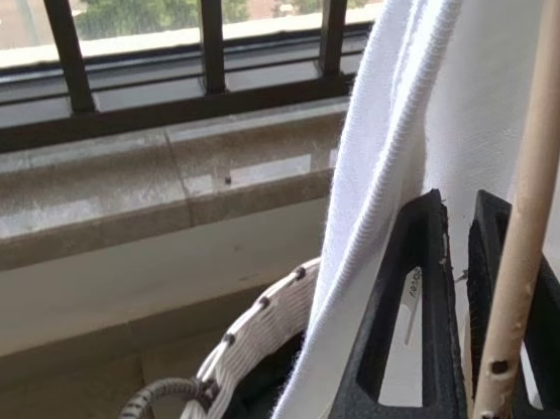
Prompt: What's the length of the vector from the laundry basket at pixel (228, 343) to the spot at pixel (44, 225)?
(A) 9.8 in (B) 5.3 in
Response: A

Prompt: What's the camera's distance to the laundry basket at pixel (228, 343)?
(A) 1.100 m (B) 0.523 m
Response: B

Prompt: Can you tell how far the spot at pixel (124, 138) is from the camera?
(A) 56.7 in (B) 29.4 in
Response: B

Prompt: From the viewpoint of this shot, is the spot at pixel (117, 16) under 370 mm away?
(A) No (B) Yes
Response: A

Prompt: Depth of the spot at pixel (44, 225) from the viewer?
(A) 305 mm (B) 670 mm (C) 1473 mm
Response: B

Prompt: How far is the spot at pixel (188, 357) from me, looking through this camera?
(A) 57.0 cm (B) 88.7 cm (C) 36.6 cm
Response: B

